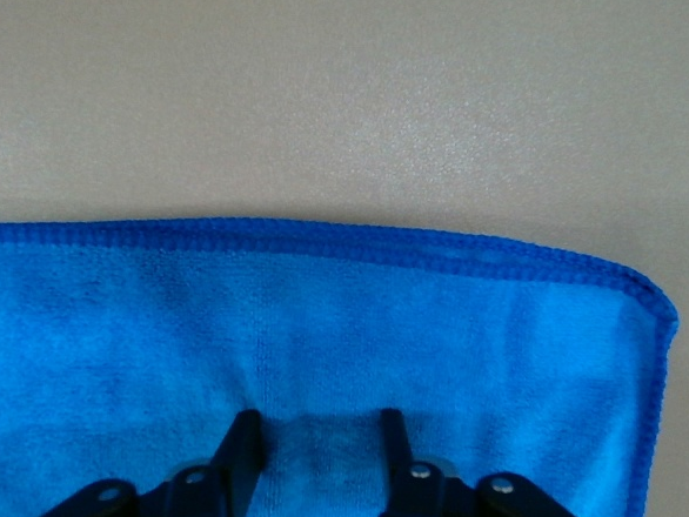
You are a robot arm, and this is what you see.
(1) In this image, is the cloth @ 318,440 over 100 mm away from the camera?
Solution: Yes
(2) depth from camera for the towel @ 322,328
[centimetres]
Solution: 14.6 cm
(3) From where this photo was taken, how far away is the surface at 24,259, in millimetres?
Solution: 144 mm
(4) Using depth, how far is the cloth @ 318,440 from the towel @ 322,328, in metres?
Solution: 0.039 m
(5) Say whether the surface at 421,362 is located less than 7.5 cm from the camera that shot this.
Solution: No
